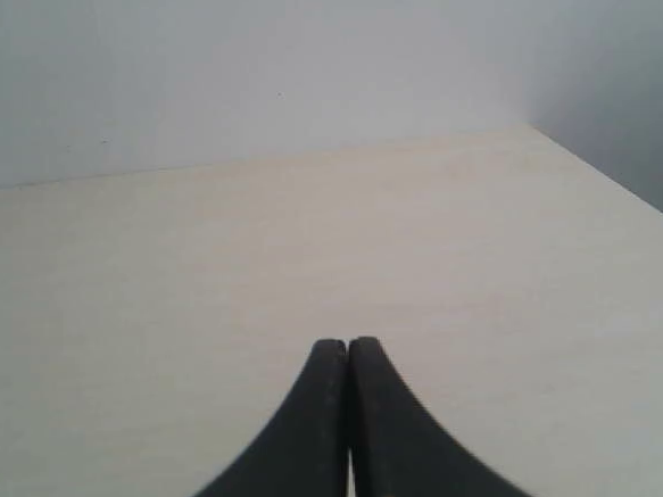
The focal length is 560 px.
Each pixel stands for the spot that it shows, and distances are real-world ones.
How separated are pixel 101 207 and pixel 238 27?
247 millimetres

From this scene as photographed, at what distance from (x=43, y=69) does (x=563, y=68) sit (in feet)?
2.042

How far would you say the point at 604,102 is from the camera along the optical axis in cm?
75.9

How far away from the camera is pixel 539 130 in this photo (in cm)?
76.6

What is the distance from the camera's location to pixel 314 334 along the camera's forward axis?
1.364ft

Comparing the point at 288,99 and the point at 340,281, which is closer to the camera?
the point at 340,281

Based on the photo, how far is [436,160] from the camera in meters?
0.673

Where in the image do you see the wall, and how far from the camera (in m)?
(260, 64), 0.645 m

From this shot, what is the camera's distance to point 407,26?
65.1 cm

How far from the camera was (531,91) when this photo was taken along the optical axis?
728 mm

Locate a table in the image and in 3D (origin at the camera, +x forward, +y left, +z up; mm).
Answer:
[618,190], at (583, -299, 61)

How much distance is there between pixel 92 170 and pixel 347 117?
31.6cm

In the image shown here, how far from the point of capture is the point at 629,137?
799 mm

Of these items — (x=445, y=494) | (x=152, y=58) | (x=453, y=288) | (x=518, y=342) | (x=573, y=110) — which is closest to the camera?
(x=445, y=494)

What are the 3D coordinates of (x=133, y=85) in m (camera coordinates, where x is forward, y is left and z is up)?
(0.633, 0.224, 0.184)

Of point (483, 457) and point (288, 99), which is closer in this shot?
point (483, 457)

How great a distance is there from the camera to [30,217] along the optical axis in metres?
0.594

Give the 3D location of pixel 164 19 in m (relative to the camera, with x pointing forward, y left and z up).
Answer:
(0.600, 0.180, 0.246)

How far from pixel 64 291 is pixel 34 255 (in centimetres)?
7.9
